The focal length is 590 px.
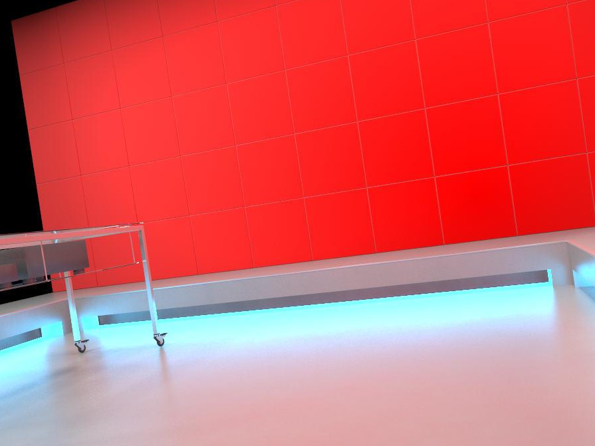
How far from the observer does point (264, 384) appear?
7.05 feet

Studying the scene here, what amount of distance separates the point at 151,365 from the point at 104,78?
124 inches

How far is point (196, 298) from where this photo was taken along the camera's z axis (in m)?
4.02

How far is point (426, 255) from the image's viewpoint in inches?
144

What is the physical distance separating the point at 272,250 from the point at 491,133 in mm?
1841

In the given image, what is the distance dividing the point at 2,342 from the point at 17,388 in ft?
4.85

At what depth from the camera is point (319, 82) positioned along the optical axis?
4.52 m

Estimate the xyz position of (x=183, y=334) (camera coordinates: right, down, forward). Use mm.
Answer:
(-682, 670, 3505)

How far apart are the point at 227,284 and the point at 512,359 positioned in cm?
227

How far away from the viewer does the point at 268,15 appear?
4.62 metres

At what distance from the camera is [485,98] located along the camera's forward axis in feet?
13.7

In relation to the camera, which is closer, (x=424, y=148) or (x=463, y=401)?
(x=463, y=401)

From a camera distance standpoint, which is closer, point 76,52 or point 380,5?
point 380,5

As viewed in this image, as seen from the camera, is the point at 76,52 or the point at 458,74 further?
the point at 76,52

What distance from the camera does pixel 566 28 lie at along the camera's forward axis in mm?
4025

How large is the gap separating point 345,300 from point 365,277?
323 mm

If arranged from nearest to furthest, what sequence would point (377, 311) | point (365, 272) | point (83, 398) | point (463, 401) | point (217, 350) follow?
point (463, 401) → point (83, 398) → point (217, 350) → point (377, 311) → point (365, 272)

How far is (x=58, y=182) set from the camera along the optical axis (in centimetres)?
526

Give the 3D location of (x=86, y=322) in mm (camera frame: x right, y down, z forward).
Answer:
(-1577, 746, 4355)

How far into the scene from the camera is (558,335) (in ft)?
7.46

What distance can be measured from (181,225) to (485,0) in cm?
286

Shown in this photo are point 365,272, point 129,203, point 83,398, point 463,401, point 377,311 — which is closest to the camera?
point 463,401

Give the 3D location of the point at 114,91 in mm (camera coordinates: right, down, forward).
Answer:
(-1571, -1130, 5048)
